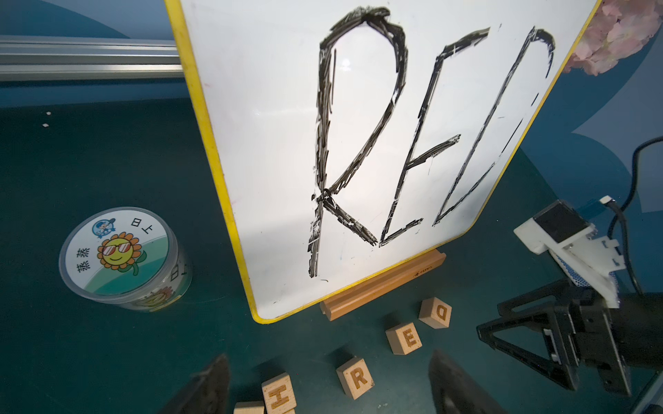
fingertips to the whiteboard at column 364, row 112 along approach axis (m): 0.11
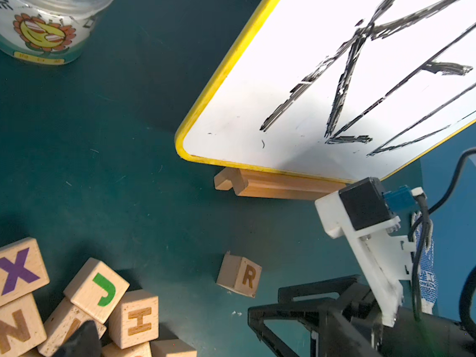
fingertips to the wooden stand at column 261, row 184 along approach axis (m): 0.16
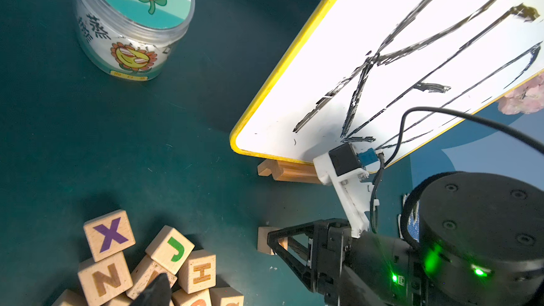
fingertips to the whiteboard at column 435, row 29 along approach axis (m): 0.13
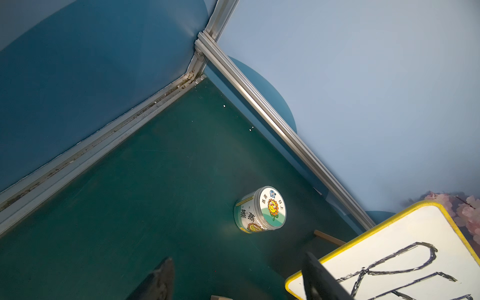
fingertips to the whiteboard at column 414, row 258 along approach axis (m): 0.12
